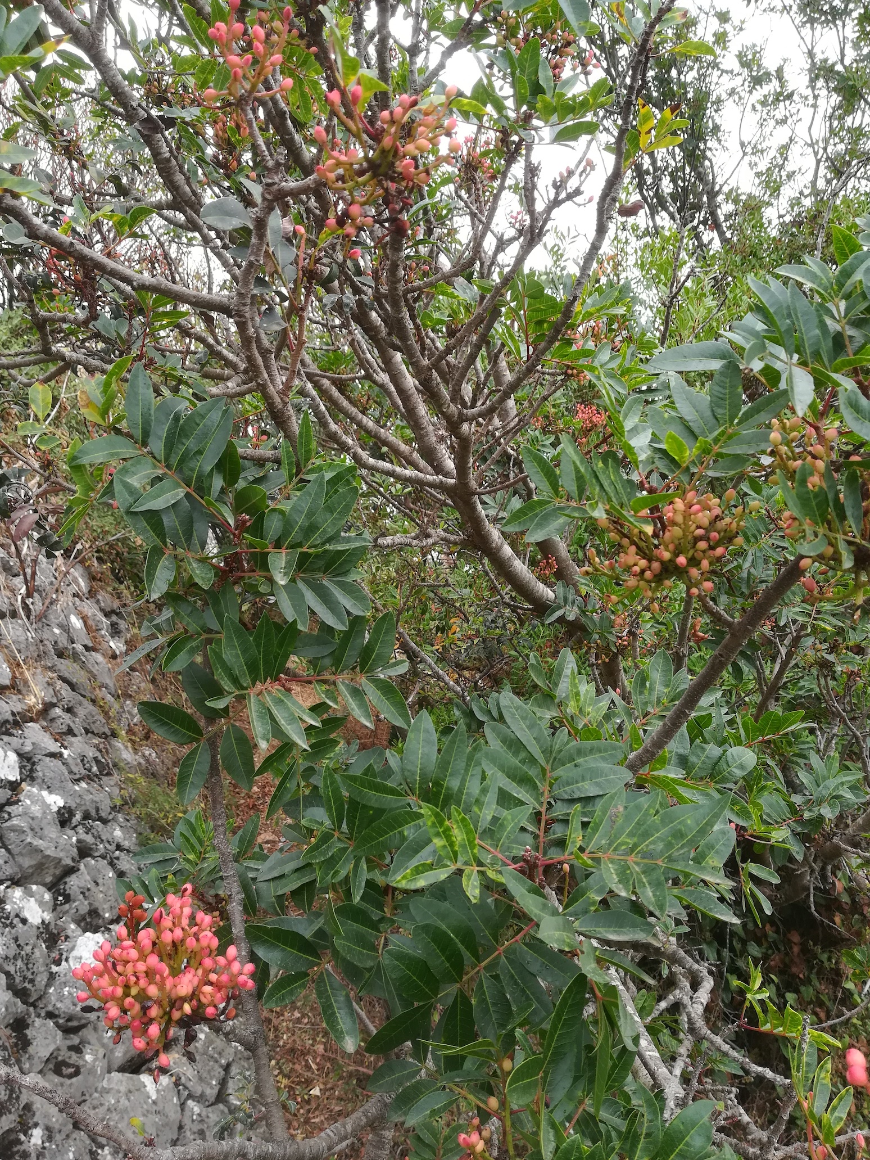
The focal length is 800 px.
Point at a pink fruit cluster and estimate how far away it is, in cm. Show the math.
Position in the image: (162, 972)
Edges: (81, 1002), (234, 947)
Span in the image = √((234 - 81)² + (1002 - 947)²) = 163 px
Actual span ≈ 8.5 cm
Depth = focal length × actual span / span in the image = 800 × 8.5 / 163 = 41.7 cm
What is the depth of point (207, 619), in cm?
48.6
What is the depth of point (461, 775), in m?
0.445
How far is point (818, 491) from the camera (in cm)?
36.2
